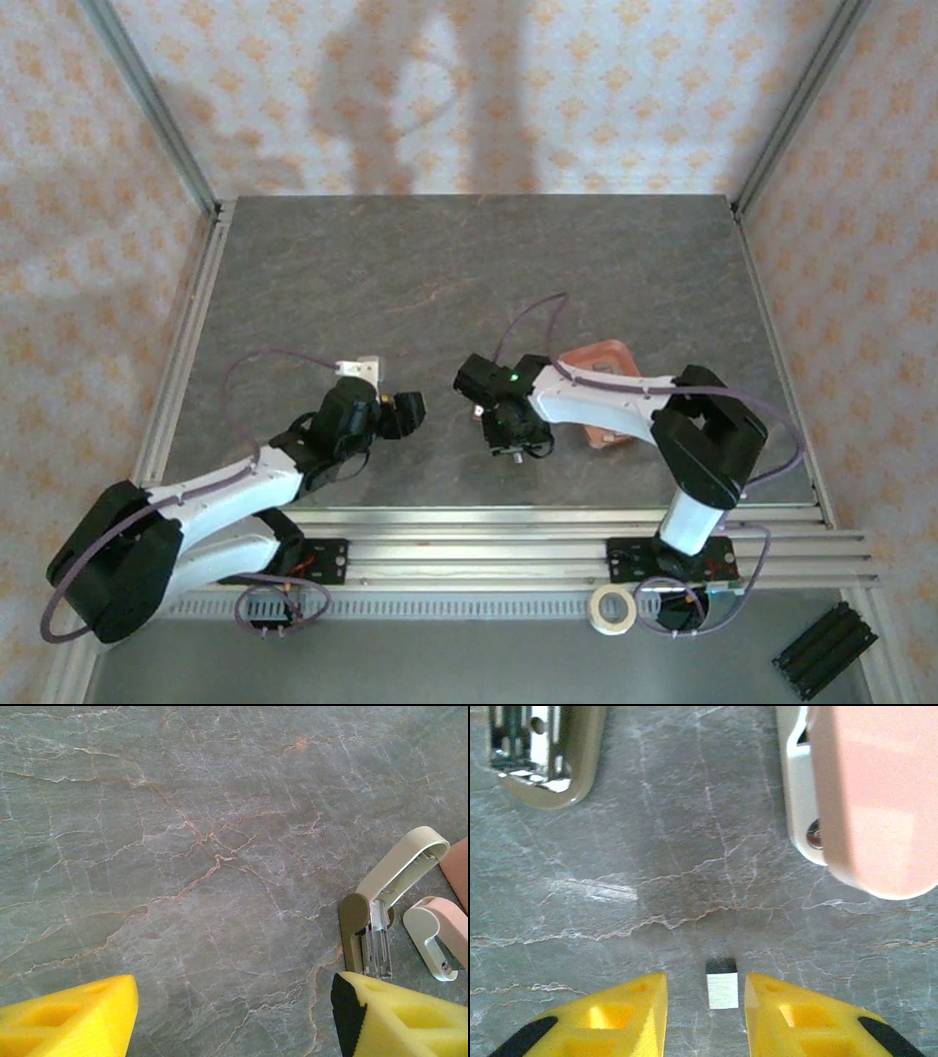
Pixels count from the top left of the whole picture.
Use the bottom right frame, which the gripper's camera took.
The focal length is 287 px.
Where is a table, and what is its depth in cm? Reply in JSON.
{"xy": [689, 852], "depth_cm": 9.9}
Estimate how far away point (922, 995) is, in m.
0.121
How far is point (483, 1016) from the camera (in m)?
0.126
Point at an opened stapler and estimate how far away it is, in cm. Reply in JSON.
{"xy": [543, 761], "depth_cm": 7.3}
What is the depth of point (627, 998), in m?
0.072
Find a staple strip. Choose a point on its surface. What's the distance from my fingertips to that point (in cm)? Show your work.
Where the fingertips would meet: at (708, 986), depth ≈ 9.3 cm
Staple strip: at (723, 991), depth ≈ 11.6 cm
Ahead = object depth - fingertip depth = 11.6 - 9.3 = 2.3 cm
Right of the fingertips ≈ 0.6 cm
Down from the fingertips ≈ 1.0 cm
Total distance = √(ahead² + right² + down²) = √(2.3² + 0.6² + 1.0²) = 2.6 cm
